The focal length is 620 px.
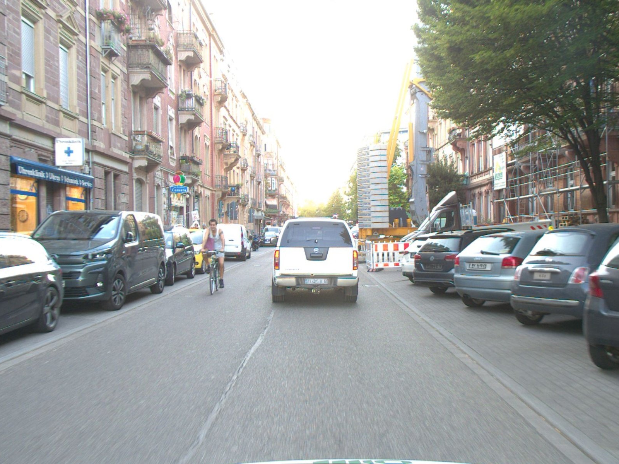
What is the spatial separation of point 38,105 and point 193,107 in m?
18.6

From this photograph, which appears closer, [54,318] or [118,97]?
[54,318]

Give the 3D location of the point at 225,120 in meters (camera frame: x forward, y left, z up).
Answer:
(54.00, 7.24, 9.12)

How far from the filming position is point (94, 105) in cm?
2212

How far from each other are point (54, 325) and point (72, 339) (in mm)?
644

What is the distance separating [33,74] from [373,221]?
18359mm

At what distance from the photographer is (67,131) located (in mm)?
19751

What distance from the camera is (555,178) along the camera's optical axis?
3145cm

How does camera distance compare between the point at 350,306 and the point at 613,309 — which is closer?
the point at 613,309

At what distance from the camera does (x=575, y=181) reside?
1110 inches

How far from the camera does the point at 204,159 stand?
44219 millimetres

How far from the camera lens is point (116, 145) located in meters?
24.4

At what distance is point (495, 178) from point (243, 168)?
33147 mm

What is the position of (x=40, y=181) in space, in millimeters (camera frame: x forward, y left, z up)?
(18039, 7642, 1356)

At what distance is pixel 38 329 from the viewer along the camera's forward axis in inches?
365

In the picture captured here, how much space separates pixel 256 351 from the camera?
7.82 m

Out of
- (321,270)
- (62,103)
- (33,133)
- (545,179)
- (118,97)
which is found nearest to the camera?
(321,270)

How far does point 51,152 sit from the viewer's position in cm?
1869

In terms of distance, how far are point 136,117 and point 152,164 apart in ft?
7.17

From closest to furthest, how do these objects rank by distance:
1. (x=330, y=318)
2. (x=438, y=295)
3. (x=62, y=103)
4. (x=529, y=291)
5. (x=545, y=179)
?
(x=529, y=291), (x=330, y=318), (x=438, y=295), (x=62, y=103), (x=545, y=179)

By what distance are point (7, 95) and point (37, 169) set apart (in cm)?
227

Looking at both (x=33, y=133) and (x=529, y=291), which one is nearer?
(x=529, y=291)

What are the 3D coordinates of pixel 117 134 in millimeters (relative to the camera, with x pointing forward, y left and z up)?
(24381, 7420, 3586)
